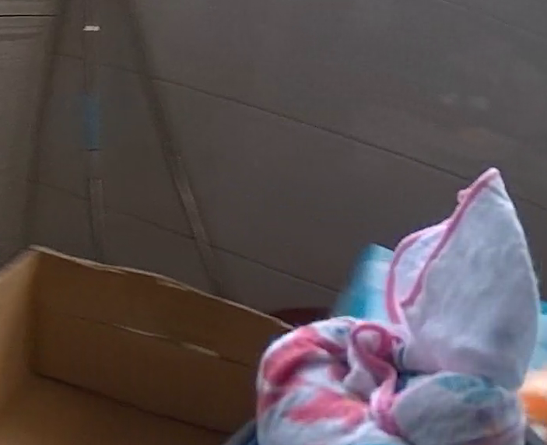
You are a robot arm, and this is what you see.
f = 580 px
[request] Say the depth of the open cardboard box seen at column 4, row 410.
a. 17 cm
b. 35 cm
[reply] b
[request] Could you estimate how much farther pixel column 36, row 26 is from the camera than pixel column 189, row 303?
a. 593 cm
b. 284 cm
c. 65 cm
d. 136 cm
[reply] c
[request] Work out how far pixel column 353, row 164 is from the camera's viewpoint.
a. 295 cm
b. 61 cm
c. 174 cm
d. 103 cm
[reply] d
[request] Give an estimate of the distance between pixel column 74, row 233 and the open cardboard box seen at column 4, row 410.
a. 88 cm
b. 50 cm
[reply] a
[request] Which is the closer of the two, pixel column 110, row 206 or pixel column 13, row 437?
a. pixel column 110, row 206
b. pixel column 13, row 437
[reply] b
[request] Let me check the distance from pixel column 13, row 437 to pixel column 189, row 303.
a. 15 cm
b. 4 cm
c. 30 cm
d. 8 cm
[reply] a
